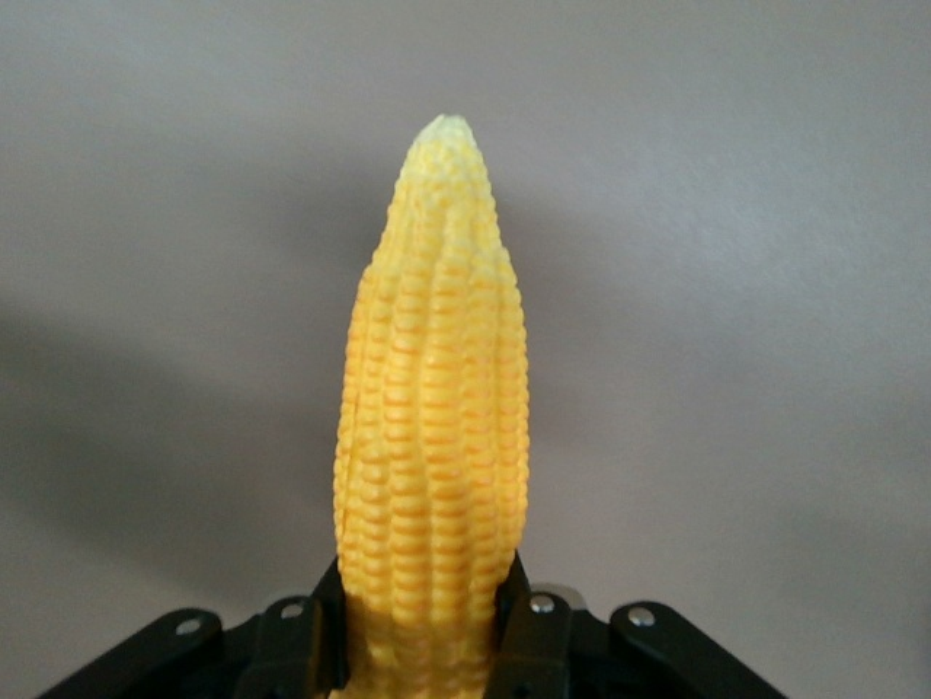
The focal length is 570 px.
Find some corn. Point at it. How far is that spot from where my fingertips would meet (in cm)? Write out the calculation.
Where the fingertips would meet: pixel (432, 557), depth ~ 16.4 cm
Corn: pixel (431, 450), depth ~ 11.5 cm
Forward = object depth - fingertip depth = 11.5 - 16.4 = -4.9 cm
Right of the fingertips ~ 0.3 cm
Down from the fingertips ~ -4.0 cm
Distance = sqrt(forward**2 + right**2 + down**2) = sqrt((-4.9)**2 + 0.3**2 + (-4.0)**2) = 6.3 cm
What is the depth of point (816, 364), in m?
0.243
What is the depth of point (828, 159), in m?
0.225
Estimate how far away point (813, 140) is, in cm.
22.4
